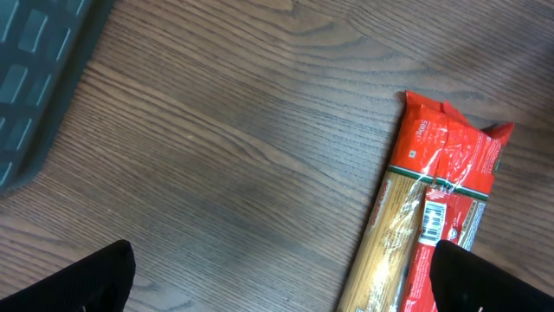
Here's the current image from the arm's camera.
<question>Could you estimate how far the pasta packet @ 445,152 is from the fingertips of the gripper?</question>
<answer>My estimate: 181mm.</answer>
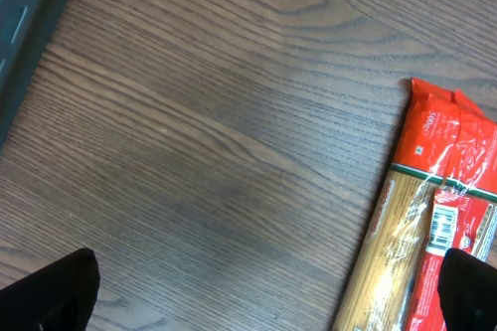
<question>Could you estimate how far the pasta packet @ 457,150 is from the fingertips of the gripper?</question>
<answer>My estimate: 181mm.</answer>
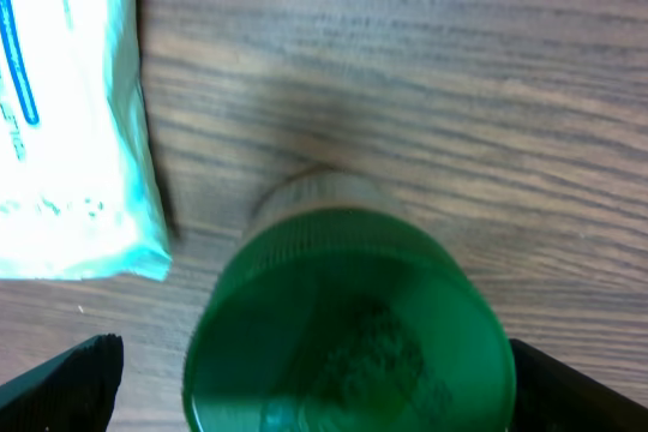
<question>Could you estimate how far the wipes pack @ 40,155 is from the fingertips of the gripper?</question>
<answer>My estimate: 109mm.</answer>
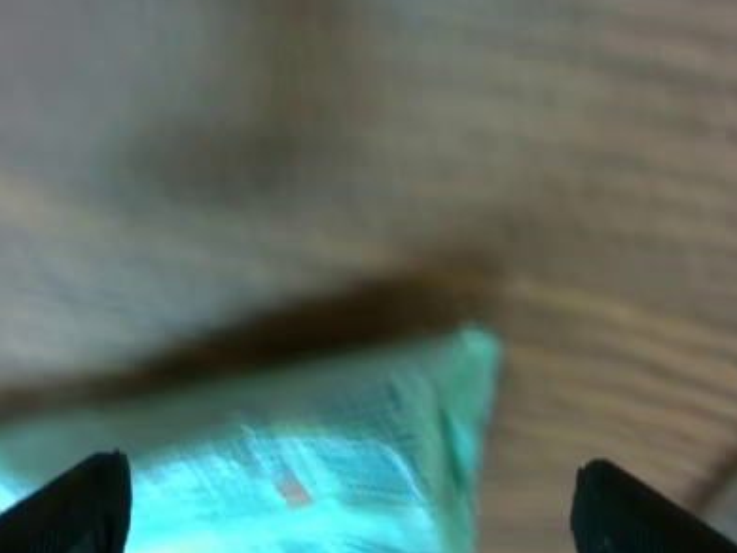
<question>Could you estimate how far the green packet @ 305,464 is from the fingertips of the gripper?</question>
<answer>My estimate: 48mm.</answer>
